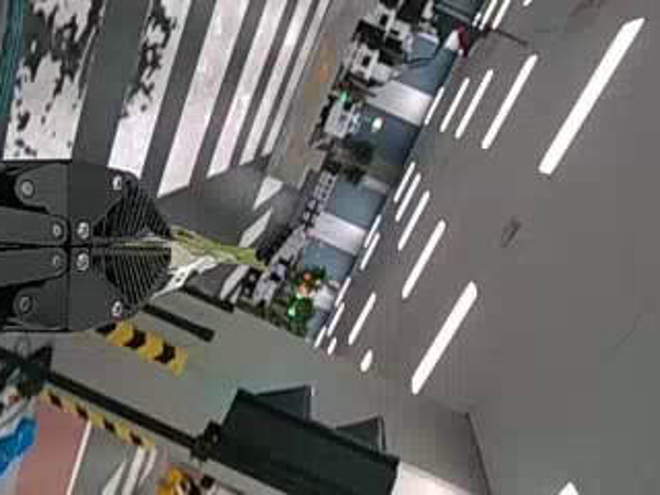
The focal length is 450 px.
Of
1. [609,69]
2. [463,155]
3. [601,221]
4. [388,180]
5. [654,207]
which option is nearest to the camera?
[654,207]

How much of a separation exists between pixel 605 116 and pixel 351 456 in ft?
9.88

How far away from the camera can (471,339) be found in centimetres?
376.5

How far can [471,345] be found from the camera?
3724 millimetres

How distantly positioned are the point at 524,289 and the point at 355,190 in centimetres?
1150.5

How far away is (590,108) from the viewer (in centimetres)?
355.0

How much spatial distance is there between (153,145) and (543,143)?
11.191ft

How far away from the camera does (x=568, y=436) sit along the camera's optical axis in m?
2.20

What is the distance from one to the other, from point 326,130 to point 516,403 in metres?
7.24

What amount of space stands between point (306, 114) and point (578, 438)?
5847 mm

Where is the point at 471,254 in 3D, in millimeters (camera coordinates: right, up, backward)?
(1472, -75, -4739)

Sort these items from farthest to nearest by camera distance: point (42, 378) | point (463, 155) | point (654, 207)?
point (463, 155) → point (654, 207) → point (42, 378)

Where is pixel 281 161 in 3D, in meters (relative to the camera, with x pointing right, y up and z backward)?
(-0.737, 1.296, -6.741)

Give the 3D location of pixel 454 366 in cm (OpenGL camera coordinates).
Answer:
(104.9, -100.3, -382.1)

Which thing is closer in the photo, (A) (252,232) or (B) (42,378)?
(B) (42,378)

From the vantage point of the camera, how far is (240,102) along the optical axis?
4.02 meters

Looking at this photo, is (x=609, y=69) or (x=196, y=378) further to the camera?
(x=609, y=69)

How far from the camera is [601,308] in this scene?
239.4 cm

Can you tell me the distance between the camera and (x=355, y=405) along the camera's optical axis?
2.80m

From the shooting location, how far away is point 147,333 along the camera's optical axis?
2516 mm

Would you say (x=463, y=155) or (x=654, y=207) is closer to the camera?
(x=654, y=207)

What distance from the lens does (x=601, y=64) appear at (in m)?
3.64

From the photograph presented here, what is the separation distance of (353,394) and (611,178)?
6.973 feet
